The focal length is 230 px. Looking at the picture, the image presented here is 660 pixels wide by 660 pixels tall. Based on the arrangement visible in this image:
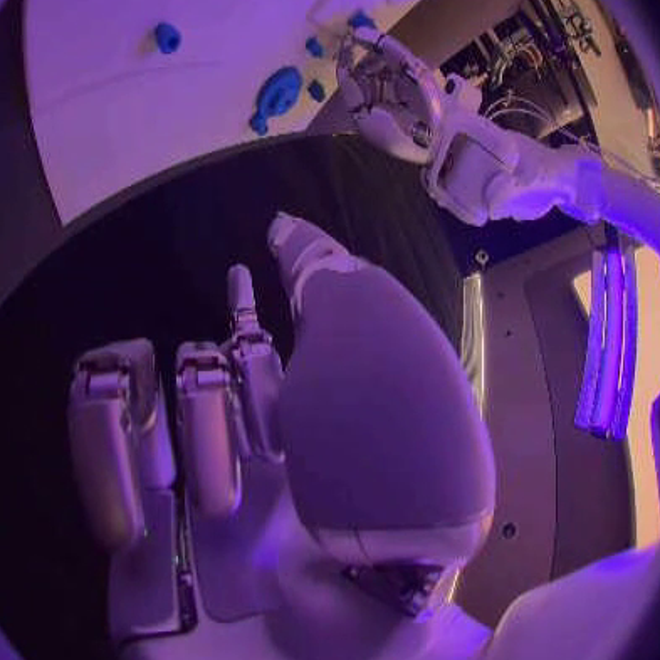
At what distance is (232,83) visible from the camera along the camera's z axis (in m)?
0.148

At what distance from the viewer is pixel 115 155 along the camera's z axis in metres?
0.104

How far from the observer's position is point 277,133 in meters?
0.303

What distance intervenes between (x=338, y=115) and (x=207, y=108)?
0.340 metres

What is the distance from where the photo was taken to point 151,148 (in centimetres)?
13.5

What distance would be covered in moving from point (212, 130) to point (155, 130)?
7.5 cm

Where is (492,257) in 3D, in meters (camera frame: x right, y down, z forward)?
(2.142, -0.719, 2.501)

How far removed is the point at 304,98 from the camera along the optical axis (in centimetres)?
26.1

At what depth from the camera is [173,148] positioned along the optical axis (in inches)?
6.30

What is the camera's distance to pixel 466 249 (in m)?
2.503

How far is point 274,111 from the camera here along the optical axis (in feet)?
0.690

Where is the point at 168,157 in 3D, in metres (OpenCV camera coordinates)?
(-0.158, -0.141, 0.163)

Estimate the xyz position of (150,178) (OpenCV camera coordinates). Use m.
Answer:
(-0.181, -0.126, 0.163)

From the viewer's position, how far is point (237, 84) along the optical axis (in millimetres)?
154
